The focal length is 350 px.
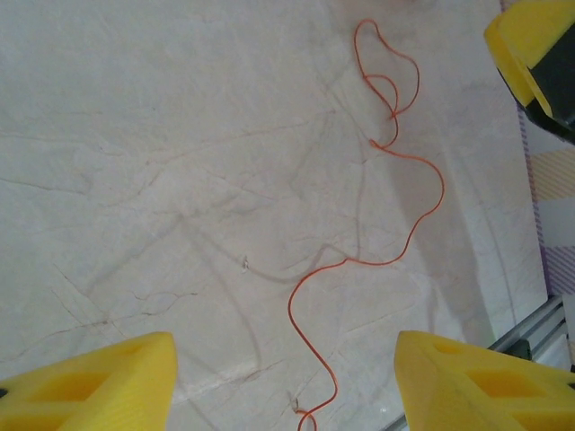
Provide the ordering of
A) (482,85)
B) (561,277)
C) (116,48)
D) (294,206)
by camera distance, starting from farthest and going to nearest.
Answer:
(561,277) → (482,85) → (294,206) → (116,48)

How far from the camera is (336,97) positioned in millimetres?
312

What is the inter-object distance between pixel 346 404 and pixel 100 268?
211 millimetres

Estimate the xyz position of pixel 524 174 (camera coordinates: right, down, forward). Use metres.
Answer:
(0.411, -0.072, 0.594)

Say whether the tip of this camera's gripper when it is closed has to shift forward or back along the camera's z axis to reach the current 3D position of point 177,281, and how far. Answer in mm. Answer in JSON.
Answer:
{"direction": "forward", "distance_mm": 112}

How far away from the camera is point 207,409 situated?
0.680 feet

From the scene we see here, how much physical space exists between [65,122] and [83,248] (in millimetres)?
65

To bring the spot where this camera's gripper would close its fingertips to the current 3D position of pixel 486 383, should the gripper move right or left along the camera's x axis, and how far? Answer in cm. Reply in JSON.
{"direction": "right", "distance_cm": 4.1}

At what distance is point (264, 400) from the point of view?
0.232 meters

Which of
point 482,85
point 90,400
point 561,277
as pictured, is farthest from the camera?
point 561,277

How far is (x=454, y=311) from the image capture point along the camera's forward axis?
396 millimetres

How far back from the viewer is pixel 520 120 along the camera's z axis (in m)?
0.669

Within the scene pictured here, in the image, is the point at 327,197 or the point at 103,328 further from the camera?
the point at 327,197

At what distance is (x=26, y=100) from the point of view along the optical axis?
16.9 centimetres

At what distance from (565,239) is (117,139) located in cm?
75.0

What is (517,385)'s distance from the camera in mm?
68

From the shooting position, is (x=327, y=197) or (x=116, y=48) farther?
(x=327, y=197)

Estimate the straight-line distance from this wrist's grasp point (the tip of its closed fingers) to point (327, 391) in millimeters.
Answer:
201

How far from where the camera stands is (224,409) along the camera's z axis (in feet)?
0.701

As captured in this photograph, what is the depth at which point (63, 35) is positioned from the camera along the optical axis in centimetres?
18.2

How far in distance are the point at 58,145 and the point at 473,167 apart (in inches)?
18.70

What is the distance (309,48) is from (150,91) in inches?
5.92

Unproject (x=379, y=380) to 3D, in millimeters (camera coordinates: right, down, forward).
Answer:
(84, 142, 304)

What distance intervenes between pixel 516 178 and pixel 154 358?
0.643m

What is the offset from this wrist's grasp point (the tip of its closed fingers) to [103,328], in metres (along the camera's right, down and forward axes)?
(-0.092, 0.022, 0.086)

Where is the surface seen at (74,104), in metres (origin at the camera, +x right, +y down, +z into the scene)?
(-0.108, -0.058, 0.182)

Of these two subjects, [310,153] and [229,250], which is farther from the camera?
[310,153]
